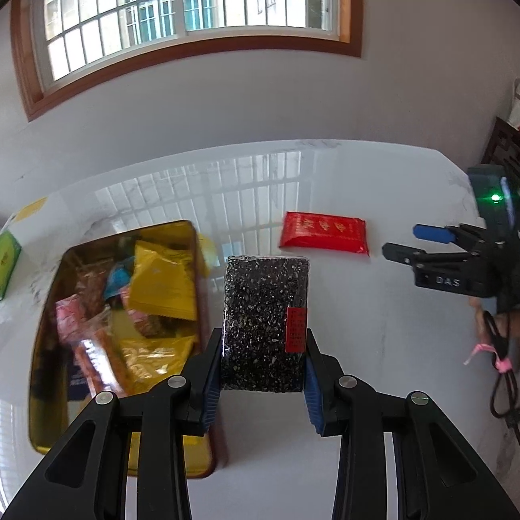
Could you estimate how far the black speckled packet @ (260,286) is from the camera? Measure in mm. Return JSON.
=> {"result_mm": 97}
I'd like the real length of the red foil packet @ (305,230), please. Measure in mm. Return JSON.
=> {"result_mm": 104}
